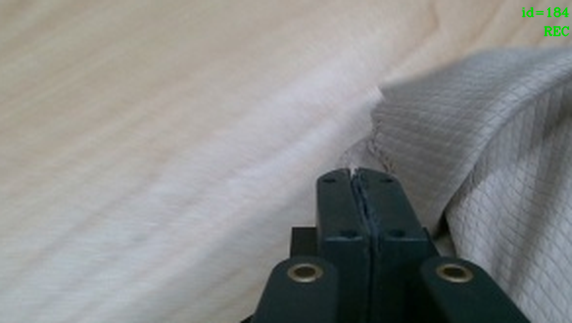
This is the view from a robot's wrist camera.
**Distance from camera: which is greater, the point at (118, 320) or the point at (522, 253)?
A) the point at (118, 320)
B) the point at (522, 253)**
A)

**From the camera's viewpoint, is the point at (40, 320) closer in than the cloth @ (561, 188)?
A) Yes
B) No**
B)

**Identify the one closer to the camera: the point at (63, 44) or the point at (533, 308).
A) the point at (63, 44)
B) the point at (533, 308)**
B)

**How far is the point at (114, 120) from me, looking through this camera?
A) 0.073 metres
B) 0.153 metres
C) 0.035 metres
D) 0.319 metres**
B)

